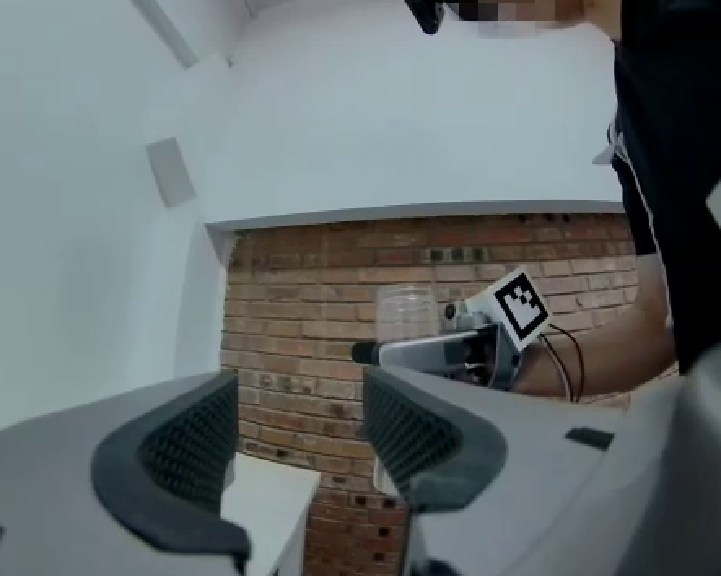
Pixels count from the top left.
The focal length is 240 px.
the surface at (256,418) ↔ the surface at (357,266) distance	60 cm
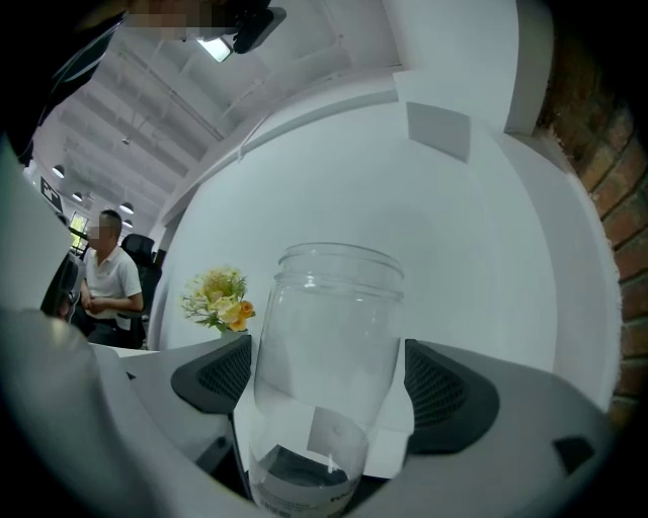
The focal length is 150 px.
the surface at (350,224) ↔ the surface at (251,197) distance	58 cm
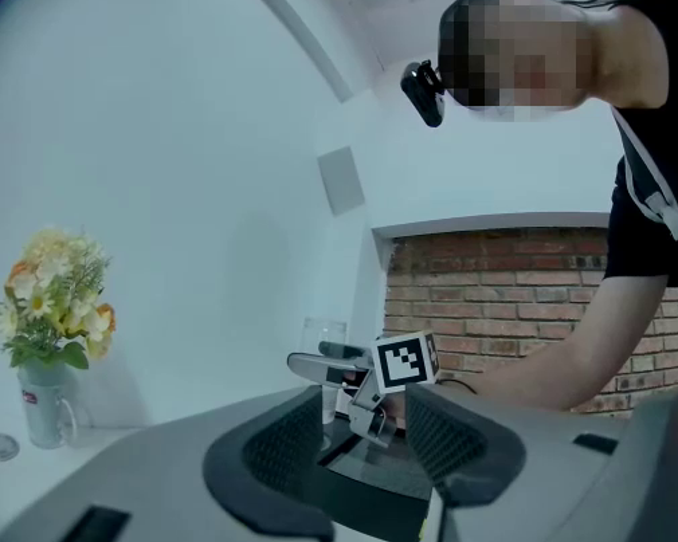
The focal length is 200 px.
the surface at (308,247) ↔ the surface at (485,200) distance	60 cm
